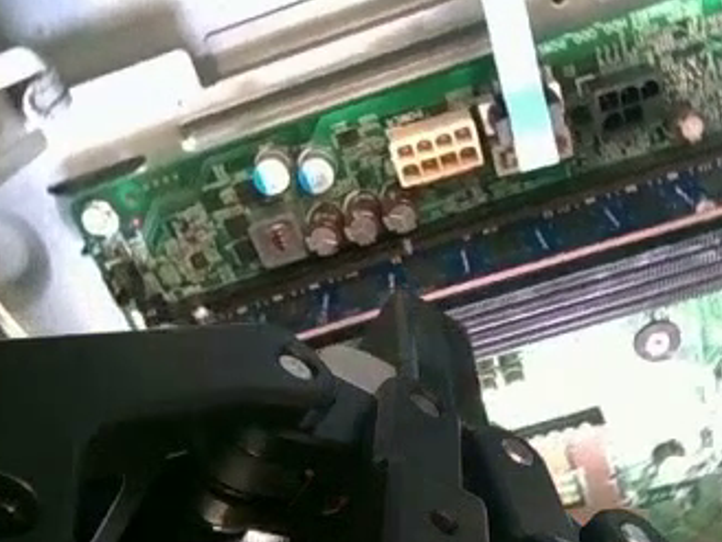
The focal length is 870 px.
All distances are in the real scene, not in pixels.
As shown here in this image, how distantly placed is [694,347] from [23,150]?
16.3 cm

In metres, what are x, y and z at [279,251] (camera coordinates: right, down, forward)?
(-0.018, -0.004, 0.199)

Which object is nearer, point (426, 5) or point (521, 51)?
point (521, 51)

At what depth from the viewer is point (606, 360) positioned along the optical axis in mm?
218

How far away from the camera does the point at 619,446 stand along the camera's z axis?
0.23m

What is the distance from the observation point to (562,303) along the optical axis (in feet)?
0.67

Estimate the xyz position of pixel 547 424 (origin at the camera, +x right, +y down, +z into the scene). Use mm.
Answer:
(49, 41, 225)

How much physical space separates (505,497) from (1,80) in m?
0.14

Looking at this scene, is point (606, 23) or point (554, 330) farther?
point (554, 330)

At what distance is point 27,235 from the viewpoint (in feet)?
0.71

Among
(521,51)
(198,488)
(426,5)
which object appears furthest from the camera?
(426,5)

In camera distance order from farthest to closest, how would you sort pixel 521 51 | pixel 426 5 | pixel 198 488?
1. pixel 426 5
2. pixel 521 51
3. pixel 198 488

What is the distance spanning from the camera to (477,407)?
0.430 ft

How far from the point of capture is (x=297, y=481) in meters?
0.11

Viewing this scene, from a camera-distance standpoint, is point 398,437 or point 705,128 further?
point 705,128

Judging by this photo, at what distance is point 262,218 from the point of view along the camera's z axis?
20.3 cm

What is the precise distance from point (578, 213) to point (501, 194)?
0.070 ft

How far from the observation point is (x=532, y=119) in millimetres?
174

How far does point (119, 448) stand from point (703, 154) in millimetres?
147

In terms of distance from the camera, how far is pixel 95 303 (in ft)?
0.74

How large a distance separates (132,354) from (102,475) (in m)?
0.01

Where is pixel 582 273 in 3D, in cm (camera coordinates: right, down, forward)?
(5.2, 0.1, 20.2)
